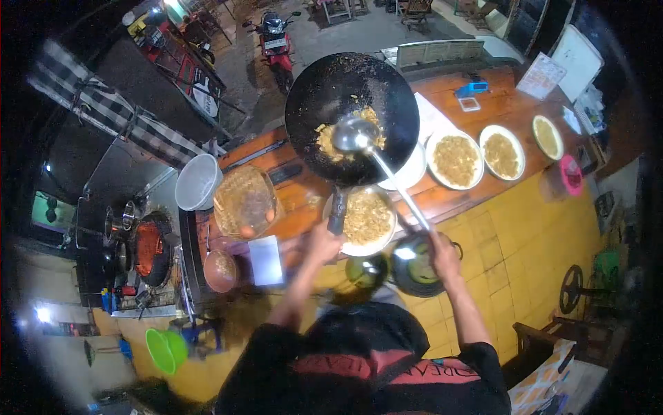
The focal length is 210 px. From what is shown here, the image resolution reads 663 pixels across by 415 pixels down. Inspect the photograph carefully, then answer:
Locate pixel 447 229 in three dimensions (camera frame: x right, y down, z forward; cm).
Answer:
(79.1, 16.1, 123.0)

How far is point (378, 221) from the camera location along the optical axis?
0.61 meters

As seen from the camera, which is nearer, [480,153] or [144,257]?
[480,153]

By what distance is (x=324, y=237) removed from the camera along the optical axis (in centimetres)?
48.1

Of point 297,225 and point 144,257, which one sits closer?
point 297,225

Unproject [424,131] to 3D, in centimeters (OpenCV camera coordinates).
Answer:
(33.8, -25.4, 65.3)

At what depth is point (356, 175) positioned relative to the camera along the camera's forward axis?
58.2cm

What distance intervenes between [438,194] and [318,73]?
0.50 metres

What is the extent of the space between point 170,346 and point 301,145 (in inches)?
52.97

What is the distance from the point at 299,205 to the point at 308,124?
268 mm

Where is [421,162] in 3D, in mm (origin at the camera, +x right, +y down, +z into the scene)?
(297, -132, 616)

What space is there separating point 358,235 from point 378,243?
6.5 cm

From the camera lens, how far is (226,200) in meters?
0.71

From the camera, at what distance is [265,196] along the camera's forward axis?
27.82 inches

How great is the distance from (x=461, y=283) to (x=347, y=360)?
13.02 inches

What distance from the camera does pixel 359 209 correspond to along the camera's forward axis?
2.040ft

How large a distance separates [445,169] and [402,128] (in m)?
0.20

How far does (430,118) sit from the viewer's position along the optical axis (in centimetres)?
66.8

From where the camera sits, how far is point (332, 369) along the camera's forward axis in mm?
222

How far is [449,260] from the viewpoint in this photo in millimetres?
443

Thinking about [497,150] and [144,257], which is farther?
[144,257]
